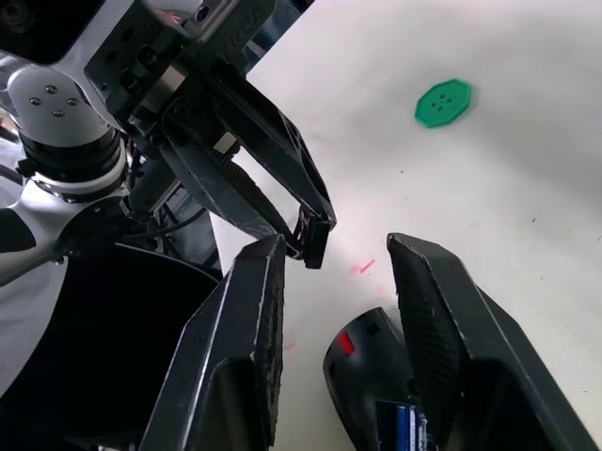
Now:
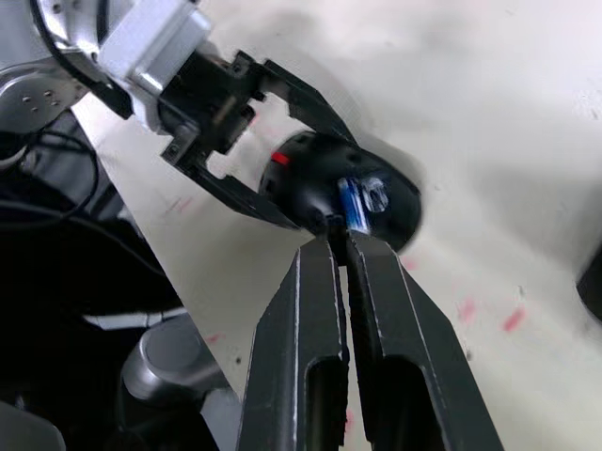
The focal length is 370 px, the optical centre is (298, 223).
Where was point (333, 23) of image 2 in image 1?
[469, 172]
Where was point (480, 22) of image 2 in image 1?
out of view
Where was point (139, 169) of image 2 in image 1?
hidden
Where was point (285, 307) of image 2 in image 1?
on the gripper
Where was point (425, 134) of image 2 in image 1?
[580, 361]
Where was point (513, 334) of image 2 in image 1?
out of view
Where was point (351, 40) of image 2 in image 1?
[489, 199]
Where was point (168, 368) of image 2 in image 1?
out of view
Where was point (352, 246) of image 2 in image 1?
on the gripper
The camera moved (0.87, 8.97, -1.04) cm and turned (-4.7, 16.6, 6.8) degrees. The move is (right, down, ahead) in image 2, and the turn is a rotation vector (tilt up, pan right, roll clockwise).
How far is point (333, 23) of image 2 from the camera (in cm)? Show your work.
Same point in image 1: (469, 172)
Lens distortion: small
With the camera's turn undone = (469, 172) rotated by (4.7, -16.6, -6.8) degrees = (345, 133)
Parallax in y = 133 - 23 = 110 px
Pixels from centre = 133 - 223 = -90 px
Depth = (focal length × move down - pixels from centre × move ahead) / parallax = (370 × 8.97 - (-90) × (-1.04)) / 110 = (3318.9 - 93.6) / 110 = 3225.3 / 110 = 29.3 cm
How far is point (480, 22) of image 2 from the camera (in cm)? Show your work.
Same point in image 1: out of view, so can't triangulate
Estimated depth ≈ 22.7 cm
